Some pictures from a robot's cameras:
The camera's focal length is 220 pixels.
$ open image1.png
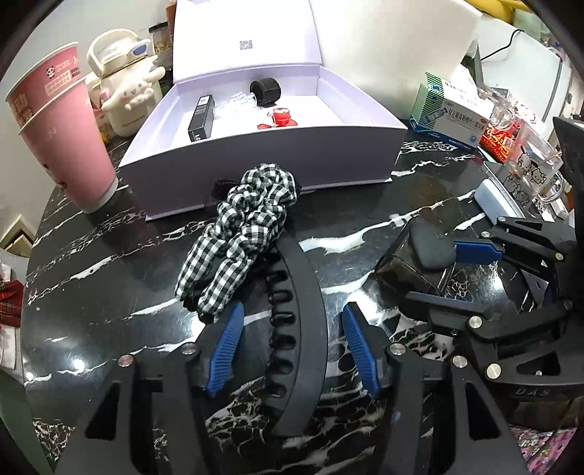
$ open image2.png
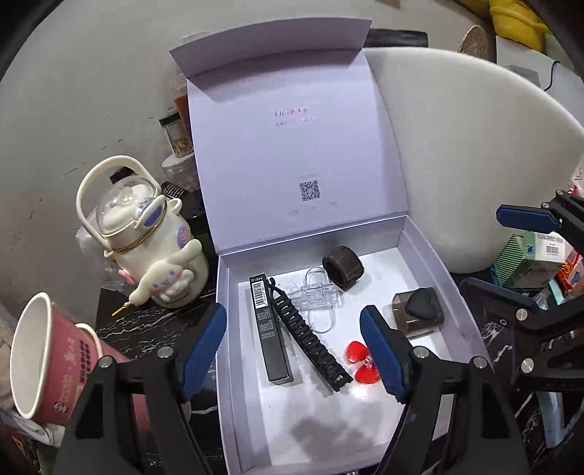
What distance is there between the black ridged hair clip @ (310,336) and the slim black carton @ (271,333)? Around 3.6 cm, point to point.
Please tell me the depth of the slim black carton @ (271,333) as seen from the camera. Around 19.9 cm.
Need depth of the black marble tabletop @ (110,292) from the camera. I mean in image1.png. I'd estimate 12.7 cm.
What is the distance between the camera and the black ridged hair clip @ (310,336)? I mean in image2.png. It's 19.2 cm away.
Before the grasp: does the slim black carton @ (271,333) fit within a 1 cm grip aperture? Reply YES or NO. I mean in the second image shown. NO
